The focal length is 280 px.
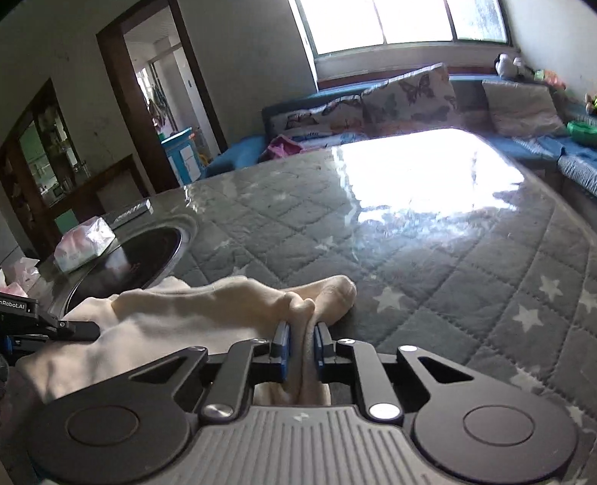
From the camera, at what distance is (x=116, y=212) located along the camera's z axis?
2.323 ft

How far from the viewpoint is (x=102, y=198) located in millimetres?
2368

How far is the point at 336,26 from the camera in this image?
2.070 metres

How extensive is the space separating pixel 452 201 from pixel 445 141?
243mm

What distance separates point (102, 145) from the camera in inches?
85.59

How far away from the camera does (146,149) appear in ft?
7.269

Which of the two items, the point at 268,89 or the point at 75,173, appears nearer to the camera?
the point at 268,89

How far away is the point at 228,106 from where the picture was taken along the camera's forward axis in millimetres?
1929

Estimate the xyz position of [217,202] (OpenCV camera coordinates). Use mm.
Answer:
(-135, -68, 461)

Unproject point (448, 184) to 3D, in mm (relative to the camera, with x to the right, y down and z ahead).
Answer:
(179, -72, 303)

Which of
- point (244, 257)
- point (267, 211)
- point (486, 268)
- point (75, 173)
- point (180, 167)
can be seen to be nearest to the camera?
point (486, 268)

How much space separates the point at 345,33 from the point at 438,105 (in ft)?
4.327

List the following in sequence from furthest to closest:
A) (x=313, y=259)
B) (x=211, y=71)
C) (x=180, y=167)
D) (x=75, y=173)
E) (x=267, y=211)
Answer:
(x=180, y=167)
(x=75, y=173)
(x=211, y=71)
(x=267, y=211)
(x=313, y=259)

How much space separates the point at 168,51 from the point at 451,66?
366.3cm

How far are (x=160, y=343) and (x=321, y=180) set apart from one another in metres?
0.314

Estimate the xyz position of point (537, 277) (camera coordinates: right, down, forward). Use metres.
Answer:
(0.177, 0.022, 0.154)

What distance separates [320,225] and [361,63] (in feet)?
8.124

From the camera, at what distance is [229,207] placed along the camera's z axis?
0.427m

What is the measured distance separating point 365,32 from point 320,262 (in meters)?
2.753

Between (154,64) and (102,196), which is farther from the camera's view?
(154,64)

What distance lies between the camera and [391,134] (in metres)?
1.604

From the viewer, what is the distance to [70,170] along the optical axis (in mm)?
2615

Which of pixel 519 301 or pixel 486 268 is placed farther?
pixel 486 268
